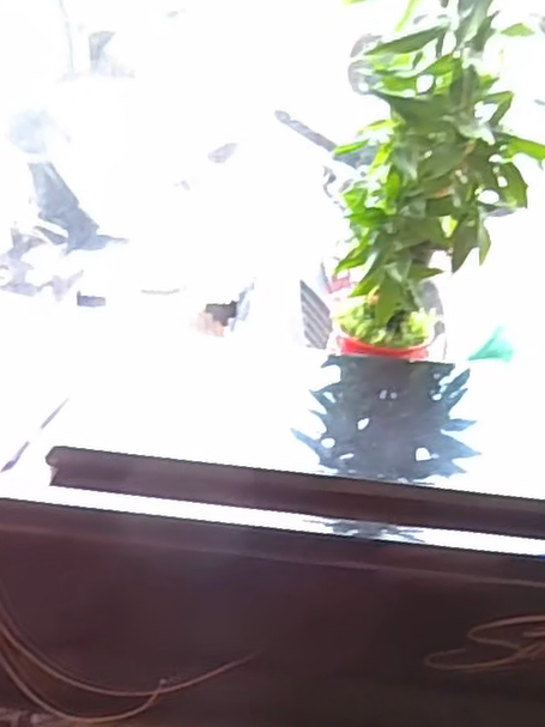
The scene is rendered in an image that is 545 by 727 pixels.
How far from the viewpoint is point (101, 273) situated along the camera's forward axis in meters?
1.577

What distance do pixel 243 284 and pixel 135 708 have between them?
1053mm

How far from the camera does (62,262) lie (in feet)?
5.106

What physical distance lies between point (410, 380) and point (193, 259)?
0.899m

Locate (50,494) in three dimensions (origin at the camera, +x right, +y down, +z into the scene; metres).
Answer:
(-0.123, 0.073, 0.451)

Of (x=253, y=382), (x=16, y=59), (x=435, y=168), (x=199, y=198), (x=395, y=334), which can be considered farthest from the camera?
(x=16, y=59)

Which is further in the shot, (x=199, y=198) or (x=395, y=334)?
(x=199, y=198)

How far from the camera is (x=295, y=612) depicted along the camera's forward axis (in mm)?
719

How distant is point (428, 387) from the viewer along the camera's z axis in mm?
797

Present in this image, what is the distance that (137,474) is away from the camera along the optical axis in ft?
1.603

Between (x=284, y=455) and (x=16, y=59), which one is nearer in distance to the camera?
(x=284, y=455)

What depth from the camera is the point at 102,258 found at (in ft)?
5.117

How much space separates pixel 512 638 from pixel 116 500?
24.4 cm

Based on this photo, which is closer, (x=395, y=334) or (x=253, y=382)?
(x=395, y=334)

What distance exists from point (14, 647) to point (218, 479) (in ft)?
0.493

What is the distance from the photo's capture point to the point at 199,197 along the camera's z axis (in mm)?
1774

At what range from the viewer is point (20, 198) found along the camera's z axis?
1.686 metres

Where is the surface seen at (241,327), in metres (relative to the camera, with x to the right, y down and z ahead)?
(-0.053, -0.058, 1.409)

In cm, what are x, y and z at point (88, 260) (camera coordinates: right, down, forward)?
(-34.0, -18.6, 154.2)

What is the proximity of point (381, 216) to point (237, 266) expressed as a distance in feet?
3.047

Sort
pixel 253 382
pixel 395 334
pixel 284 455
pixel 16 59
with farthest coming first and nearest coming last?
pixel 16 59, pixel 253 382, pixel 284 455, pixel 395 334

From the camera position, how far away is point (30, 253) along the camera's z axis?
1.566 m

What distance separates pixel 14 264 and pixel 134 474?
103.6 cm
